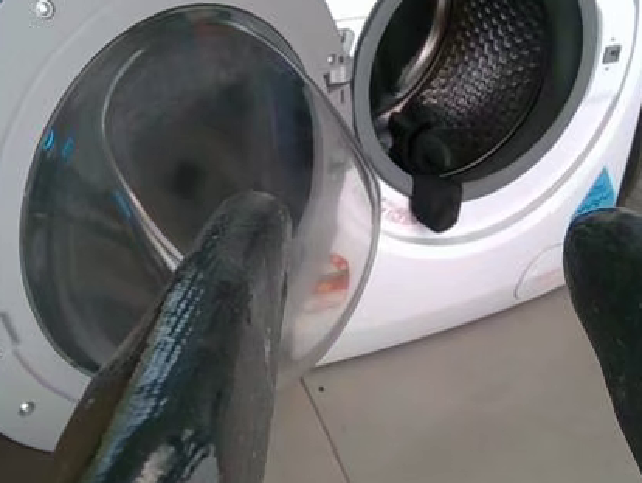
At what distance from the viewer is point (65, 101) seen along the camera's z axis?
0.41m

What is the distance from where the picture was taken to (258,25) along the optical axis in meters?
0.52

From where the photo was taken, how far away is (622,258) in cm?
8.0

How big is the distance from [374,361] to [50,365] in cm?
58.6

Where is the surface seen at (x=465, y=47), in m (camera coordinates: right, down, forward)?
(0.197, -0.263, 0.823)

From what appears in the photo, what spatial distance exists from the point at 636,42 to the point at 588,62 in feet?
0.25

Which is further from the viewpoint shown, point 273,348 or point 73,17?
point 73,17

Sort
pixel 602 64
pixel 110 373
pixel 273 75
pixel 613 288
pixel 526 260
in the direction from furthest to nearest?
pixel 526 260, pixel 602 64, pixel 273 75, pixel 613 288, pixel 110 373

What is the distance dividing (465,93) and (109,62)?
0.55 metres

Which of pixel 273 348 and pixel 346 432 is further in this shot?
pixel 346 432

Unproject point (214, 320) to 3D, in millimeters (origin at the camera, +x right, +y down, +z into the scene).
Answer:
(-11, 8, 66)

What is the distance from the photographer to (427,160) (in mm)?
836

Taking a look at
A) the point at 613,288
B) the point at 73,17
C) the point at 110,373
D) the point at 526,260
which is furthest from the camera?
the point at 526,260

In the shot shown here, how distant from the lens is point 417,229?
0.84 m

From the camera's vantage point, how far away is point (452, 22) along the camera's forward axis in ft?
2.66

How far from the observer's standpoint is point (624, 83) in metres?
0.83

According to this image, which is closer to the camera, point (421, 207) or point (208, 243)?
point (208, 243)

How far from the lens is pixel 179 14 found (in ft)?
1.52

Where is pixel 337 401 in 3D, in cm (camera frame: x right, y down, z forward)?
(2.5, 23.1, 91.0)

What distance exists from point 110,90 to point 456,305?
0.65 meters

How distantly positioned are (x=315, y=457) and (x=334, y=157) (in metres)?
0.46

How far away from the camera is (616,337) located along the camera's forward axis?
8.2 centimetres
